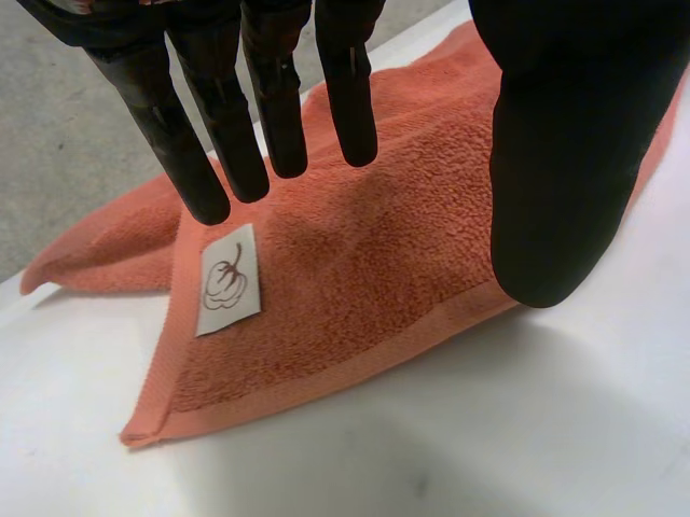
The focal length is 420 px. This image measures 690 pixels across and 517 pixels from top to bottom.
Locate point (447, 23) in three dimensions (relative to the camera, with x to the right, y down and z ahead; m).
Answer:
(0.177, -0.415, 0.728)

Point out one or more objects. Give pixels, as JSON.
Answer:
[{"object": "towel", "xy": [355, 281]}, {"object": "white label", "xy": [226, 281]}]

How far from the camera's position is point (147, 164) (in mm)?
597

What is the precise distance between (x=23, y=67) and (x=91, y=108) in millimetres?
76

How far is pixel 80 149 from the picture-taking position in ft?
1.788

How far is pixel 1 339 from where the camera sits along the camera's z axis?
12.53 inches

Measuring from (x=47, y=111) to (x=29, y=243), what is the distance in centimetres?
16.7

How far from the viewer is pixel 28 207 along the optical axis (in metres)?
0.523

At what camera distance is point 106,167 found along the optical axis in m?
0.566

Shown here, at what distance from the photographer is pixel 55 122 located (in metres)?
0.524

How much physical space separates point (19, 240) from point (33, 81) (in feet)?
0.639

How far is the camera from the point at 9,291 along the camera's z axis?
1.532ft

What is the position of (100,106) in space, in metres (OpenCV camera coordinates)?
(-0.322, -0.205, 0.551)

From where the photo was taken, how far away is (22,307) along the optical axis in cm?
35.1
